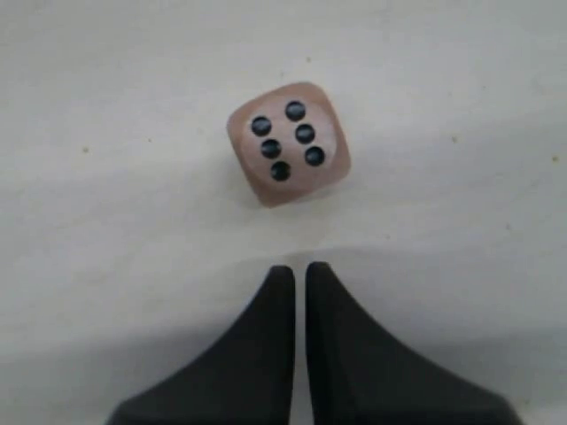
distance from camera to the die = 4.6 inches
the die width = 1.1 inches
